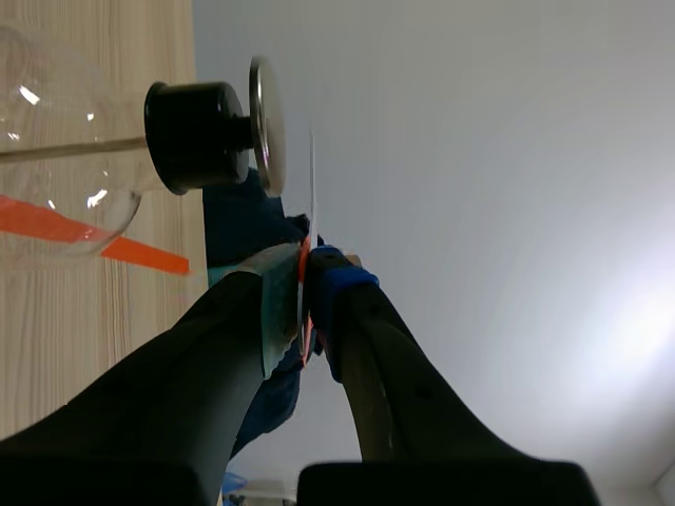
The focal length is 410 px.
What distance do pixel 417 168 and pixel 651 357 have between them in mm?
1202

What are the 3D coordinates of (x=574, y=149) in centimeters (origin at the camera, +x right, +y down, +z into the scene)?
(57.9, -25.5, 102.7)

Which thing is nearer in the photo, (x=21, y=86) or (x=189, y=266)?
(x=21, y=86)

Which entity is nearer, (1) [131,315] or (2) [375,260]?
(1) [131,315]

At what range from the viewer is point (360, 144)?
0.993 m

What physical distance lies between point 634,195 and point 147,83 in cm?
120.2

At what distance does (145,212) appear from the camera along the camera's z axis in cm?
36.9

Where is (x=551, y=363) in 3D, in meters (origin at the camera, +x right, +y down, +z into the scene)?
(0.750, 0.409, 1.483)

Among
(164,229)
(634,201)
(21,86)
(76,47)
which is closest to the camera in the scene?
(21,86)

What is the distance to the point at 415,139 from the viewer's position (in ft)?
3.263

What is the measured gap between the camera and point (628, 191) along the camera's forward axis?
109.2 centimetres

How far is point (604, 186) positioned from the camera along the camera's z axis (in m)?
1.083

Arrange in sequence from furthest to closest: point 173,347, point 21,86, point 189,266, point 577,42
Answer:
1. point 577,42
2. point 189,266
3. point 21,86
4. point 173,347

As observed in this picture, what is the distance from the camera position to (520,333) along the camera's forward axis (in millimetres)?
1385

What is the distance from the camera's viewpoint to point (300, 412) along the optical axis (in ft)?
5.172

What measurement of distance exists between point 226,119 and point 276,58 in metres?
0.837

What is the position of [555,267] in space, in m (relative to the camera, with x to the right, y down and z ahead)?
(0.630, 0.050, 1.223)

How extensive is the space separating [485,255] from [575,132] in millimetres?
392

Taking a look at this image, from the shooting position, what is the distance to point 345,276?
0.341ft

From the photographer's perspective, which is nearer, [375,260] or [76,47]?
[76,47]

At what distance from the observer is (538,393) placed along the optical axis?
1594mm

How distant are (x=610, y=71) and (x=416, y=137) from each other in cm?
46.6

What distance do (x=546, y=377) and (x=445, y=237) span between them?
80.2 centimetres
